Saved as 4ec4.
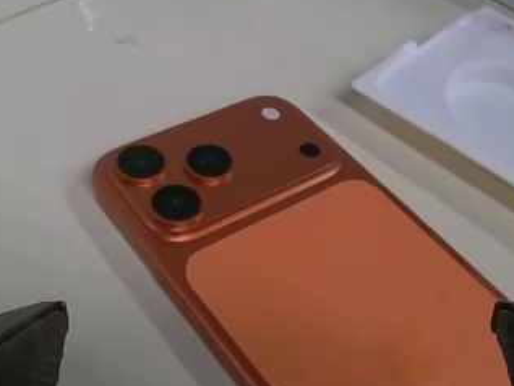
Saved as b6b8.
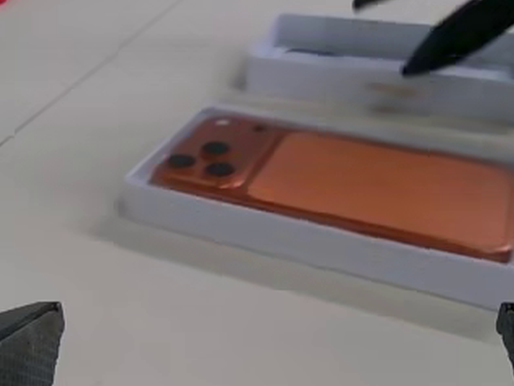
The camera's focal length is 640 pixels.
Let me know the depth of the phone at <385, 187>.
29 cm
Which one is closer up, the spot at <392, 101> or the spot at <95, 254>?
The spot at <95, 254>
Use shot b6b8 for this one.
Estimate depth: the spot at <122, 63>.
47 cm
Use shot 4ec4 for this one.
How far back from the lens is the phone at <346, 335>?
16 cm
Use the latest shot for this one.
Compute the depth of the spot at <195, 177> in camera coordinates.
29 cm
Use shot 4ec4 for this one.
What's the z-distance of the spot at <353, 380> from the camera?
15 cm
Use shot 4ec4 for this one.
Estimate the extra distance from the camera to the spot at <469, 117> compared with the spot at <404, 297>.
8 cm
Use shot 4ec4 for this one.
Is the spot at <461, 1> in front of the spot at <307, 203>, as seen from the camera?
No
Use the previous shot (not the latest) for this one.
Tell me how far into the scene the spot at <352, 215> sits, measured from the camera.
19 cm
